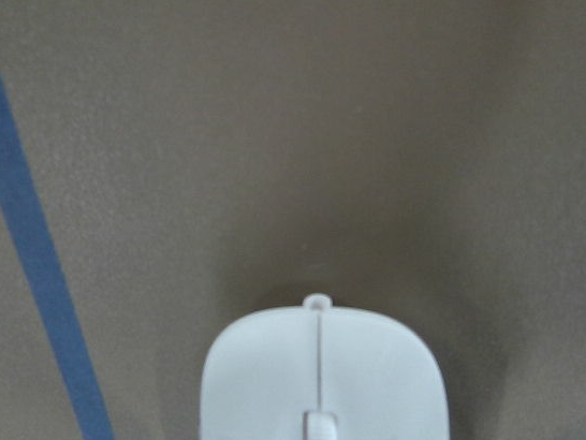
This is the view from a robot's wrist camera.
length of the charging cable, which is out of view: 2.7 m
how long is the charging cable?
the charging cable is 2.7 m long.

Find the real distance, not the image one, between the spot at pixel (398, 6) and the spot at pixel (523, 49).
Approximately 24 mm.

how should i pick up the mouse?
grip it gently by its sides

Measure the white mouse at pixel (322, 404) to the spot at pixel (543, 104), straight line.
About 80 mm, straight-line.

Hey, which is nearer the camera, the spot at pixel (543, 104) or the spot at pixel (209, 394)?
That would be the spot at pixel (543, 104).

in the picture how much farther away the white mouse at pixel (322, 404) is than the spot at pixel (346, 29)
Depth difference is 22 mm.

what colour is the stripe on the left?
the stripe is blue.

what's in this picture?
a white computer mouse, partly cut off at the bottom, sits on a brownish-grey surface with a blue stripe along the left side.

